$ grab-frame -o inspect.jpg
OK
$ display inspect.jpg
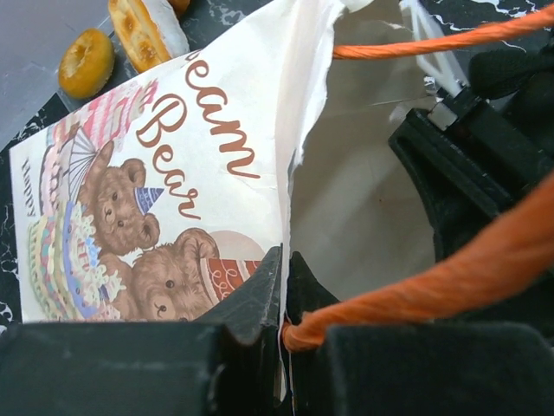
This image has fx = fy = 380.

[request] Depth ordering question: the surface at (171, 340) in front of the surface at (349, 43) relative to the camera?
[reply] Yep.
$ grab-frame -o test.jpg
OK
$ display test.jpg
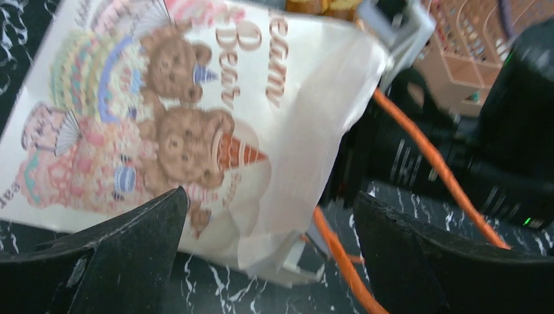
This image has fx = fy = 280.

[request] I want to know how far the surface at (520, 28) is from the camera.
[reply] Approx. 28 in.
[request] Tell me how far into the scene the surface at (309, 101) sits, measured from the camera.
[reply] Approx. 7 in.
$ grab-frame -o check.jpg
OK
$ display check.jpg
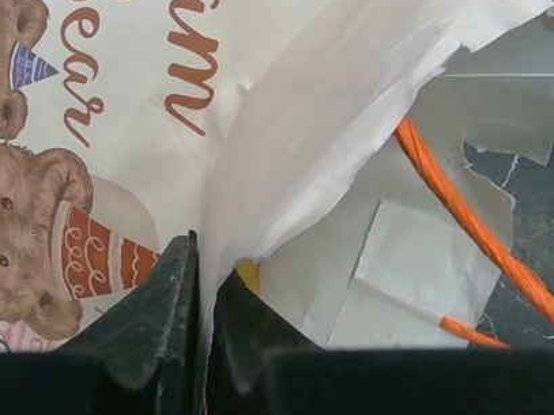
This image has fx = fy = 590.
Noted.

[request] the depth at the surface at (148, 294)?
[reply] Approx. 4 in.
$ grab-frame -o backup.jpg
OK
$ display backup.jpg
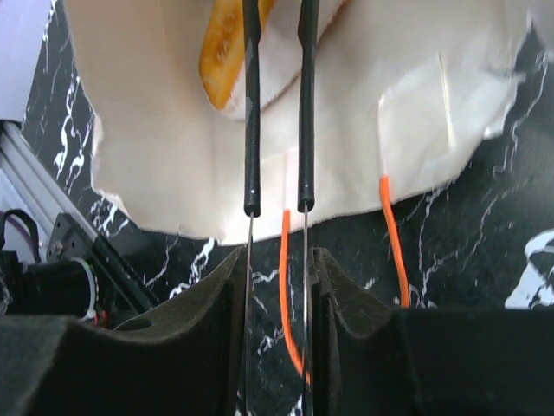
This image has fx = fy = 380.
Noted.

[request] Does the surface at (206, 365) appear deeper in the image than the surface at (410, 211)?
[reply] Nope.
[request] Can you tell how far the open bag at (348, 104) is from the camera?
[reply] Approx. 9 in.
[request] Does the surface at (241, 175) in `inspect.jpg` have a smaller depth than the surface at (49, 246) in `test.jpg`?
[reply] Nope.
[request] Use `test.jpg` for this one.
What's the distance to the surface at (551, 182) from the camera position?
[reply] Approx. 6 in.
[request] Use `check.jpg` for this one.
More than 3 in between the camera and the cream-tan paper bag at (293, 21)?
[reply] Yep.
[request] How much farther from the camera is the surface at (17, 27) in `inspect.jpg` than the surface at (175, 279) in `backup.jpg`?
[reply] 7 in.
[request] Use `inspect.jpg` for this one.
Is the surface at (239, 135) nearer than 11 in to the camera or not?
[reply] Yep.
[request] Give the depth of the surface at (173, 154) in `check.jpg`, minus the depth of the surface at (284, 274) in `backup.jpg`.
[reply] -4 in.
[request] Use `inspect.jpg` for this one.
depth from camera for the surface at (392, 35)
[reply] Approx. 6 in.
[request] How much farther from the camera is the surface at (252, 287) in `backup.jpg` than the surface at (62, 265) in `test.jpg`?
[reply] 8 in.
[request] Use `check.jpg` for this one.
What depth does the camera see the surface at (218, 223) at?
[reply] Approx. 5 in.
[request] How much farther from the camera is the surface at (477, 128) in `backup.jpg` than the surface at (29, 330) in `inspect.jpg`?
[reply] 6 in.
